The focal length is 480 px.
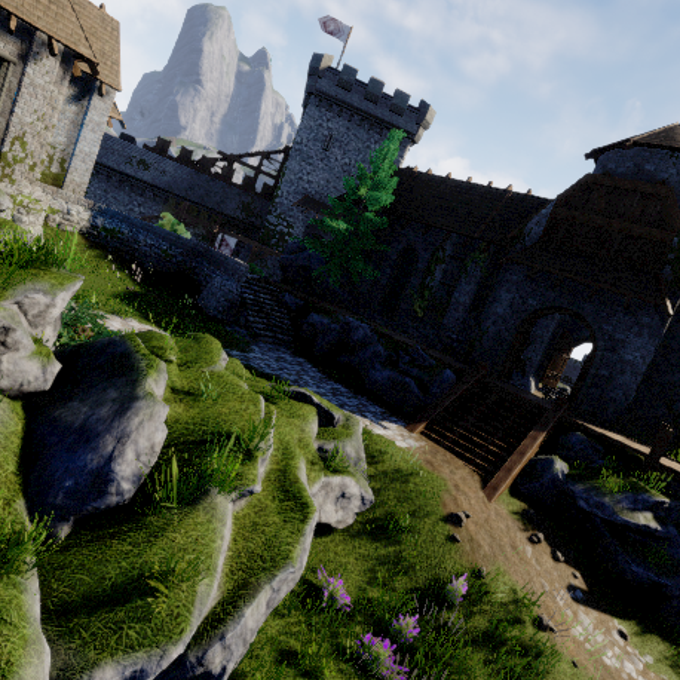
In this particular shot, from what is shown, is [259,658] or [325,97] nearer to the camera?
[259,658]

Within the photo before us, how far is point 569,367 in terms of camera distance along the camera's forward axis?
53205 millimetres

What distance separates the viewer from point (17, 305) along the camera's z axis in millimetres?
7154

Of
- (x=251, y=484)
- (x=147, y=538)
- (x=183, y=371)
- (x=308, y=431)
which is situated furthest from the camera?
(x=308, y=431)

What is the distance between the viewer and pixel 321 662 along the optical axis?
752cm

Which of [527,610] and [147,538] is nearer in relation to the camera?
[147,538]

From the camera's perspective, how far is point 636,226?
17.6 meters

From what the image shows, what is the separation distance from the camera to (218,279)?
20.9m

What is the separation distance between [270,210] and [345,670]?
40.0 metres

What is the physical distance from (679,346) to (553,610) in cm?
1351

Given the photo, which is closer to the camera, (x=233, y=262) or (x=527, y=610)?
(x=527, y=610)

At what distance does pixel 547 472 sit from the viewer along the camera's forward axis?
45.4ft

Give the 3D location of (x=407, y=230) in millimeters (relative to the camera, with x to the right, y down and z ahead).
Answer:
(3807, -6166, 26602)

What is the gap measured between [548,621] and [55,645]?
885cm

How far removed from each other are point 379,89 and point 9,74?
31.1m

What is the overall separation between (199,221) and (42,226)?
21226mm

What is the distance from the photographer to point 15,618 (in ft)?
15.1

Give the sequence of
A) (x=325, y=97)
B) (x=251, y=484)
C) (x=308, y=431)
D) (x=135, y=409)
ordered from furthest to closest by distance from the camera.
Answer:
(x=325, y=97) > (x=308, y=431) > (x=251, y=484) > (x=135, y=409)

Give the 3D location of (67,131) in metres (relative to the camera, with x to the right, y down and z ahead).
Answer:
(-12.56, -9.65, 21.92)

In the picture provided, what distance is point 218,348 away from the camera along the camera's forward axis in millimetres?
11384

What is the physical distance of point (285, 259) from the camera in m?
26.0

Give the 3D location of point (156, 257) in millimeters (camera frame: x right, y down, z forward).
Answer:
(-8568, -3878, 22252)

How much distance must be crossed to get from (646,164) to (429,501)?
1841 cm
